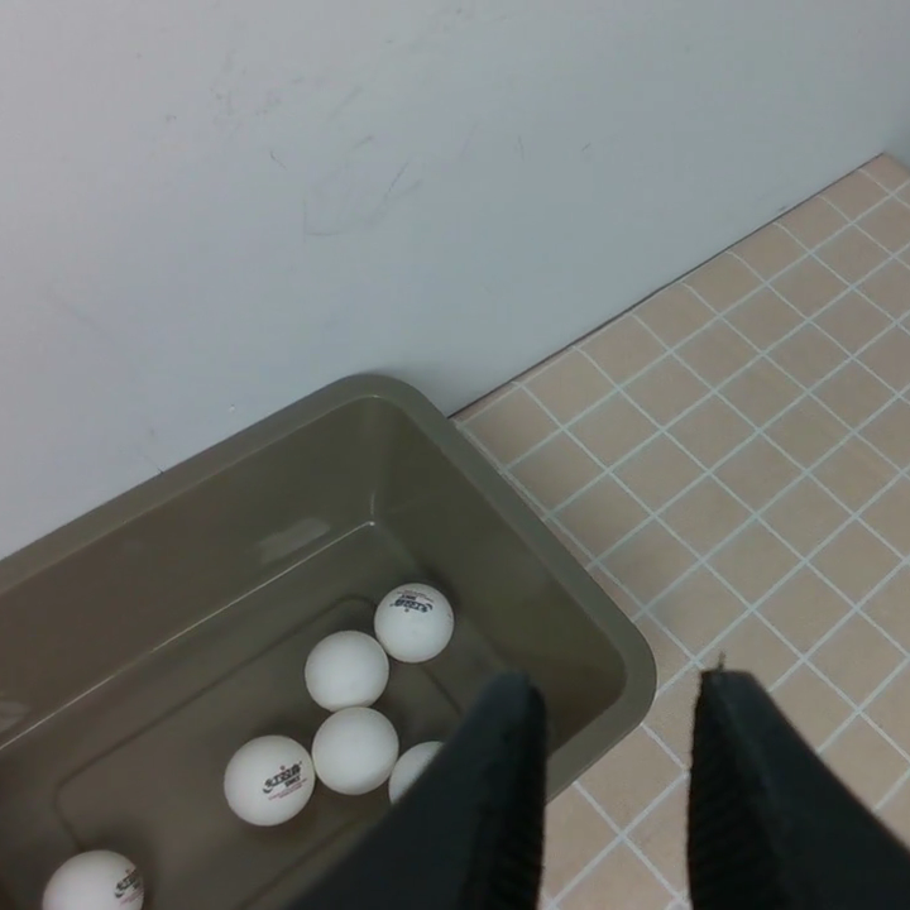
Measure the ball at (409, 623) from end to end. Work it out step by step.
Actual size ≈ 3.9 cm
Edge pixels: (374, 623), (453, 623)
Apparent size = 453 - 374 = 79 px
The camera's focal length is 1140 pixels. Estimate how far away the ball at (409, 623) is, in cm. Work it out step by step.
Distance from the camera = focal length × actual size / apparent size = 1140 × 3.9 / 79 = 56.3 cm
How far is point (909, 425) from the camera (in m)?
0.730
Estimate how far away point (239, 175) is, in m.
0.433
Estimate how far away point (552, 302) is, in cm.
67.6
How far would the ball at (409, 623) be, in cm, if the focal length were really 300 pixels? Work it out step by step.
Distance from the camera = focal length × actual size / apparent size = 300 × 3.9 / 79 = 14.8 cm
